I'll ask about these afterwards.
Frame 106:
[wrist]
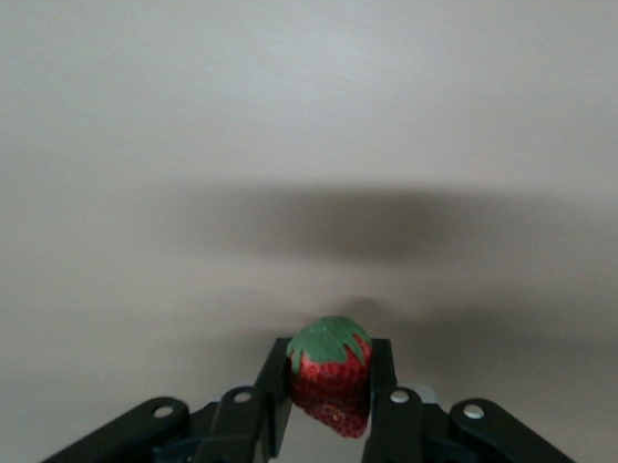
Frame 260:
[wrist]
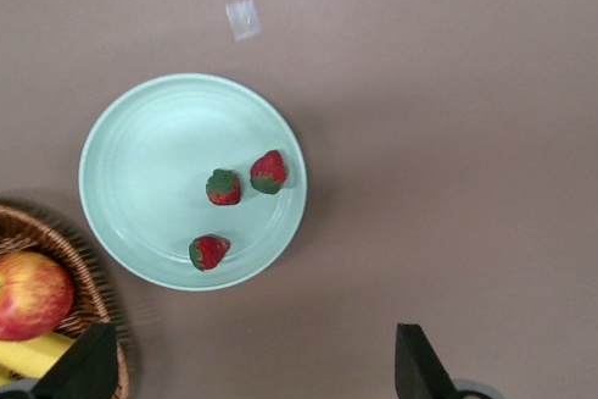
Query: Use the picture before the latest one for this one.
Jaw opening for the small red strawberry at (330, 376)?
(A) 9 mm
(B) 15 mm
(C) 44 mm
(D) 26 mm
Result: D
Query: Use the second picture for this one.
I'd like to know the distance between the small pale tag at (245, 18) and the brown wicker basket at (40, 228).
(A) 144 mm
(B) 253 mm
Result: B
